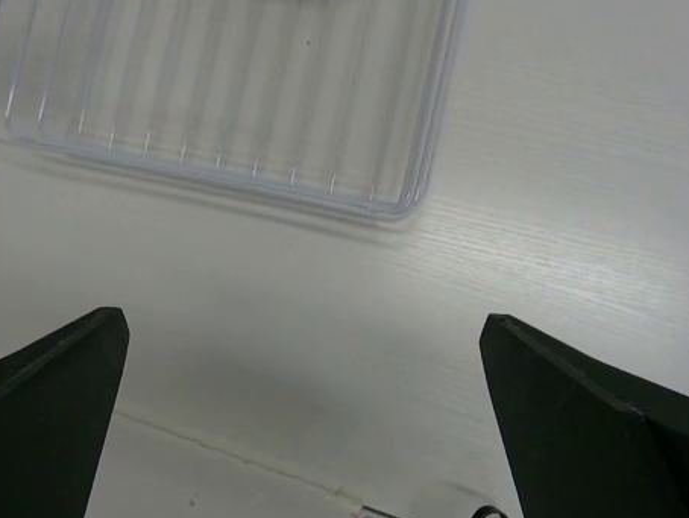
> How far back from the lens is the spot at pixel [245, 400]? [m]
0.455 meters
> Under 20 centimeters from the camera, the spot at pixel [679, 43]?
No
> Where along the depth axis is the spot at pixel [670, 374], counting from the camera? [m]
0.424 meters
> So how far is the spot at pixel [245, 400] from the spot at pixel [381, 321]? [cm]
12.0 centimeters
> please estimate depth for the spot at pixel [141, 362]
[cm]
46.4 centimeters
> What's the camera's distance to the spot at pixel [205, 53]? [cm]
47.1 centimeters
